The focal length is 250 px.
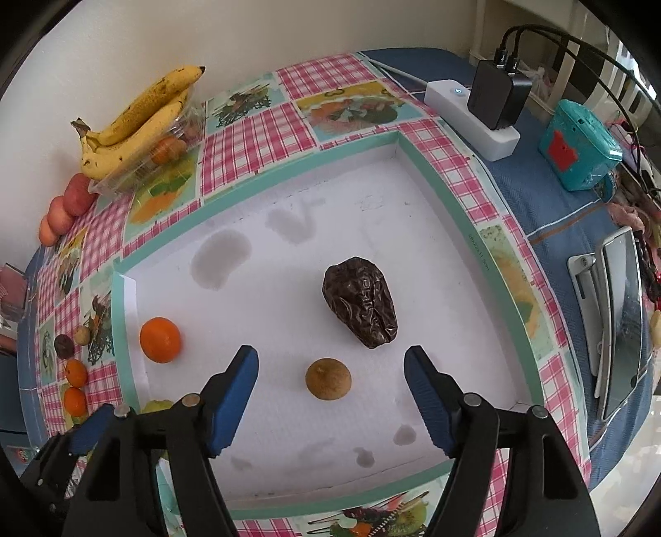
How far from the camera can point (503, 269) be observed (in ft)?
0.537

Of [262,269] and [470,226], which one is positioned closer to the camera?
[470,226]

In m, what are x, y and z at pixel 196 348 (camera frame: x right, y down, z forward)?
(-0.105, 0.051, 0.177)

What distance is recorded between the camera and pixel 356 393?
6.02 inches

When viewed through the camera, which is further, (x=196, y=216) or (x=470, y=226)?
(x=196, y=216)

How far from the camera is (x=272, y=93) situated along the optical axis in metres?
0.275

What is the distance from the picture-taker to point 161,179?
0.250 m

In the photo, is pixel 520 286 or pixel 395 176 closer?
pixel 520 286

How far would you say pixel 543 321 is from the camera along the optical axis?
146mm

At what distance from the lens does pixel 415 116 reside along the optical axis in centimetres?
21.0

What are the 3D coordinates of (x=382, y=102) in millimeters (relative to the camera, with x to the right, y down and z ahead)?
(61, -208, 231)

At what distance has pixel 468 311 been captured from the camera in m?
0.156

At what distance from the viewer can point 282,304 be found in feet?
0.581

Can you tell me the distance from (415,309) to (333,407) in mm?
85

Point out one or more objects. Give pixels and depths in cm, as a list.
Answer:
- dark wrinkled fruit (360, 306): 14.0 cm
- power strip (471, 120): 18.3 cm
- small brown fruit (329, 379): 13.7 cm

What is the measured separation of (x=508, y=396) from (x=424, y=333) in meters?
0.084

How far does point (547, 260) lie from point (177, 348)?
1.026 ft

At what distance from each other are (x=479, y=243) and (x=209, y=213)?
8.05 inches
